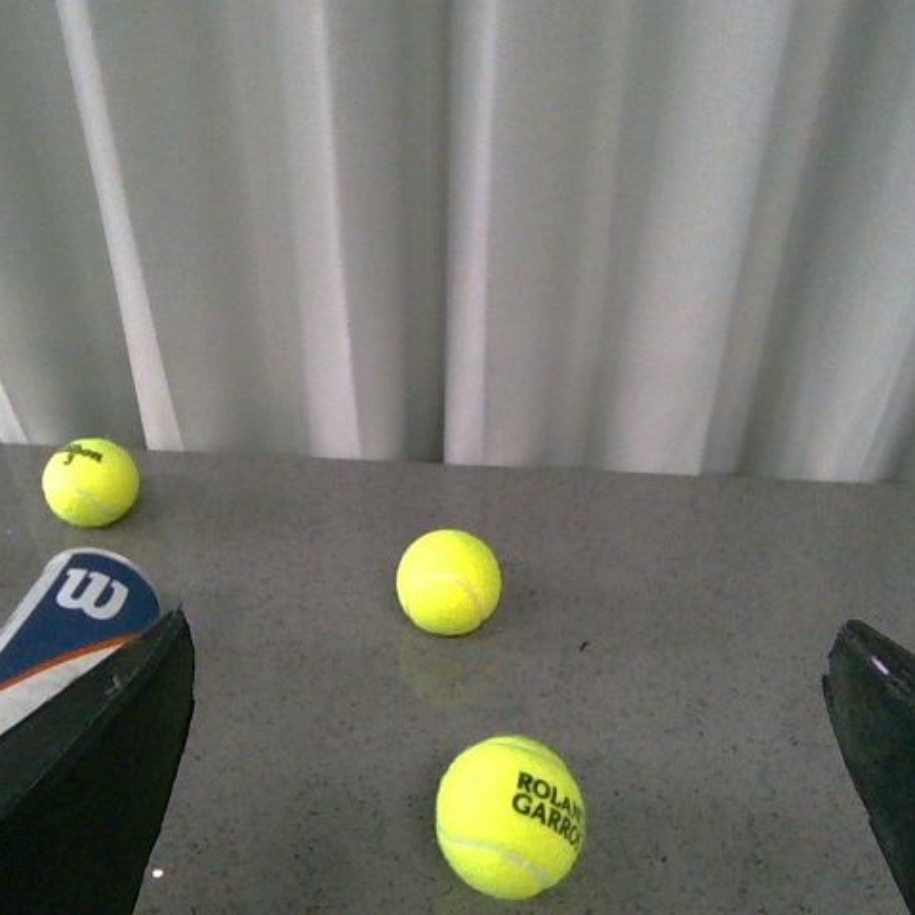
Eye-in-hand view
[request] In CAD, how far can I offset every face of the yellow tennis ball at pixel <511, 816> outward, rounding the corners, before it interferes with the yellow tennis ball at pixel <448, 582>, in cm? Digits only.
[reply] 12.4
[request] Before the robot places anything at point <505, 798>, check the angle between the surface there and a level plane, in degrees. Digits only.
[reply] 19
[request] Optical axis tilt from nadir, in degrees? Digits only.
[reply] 61
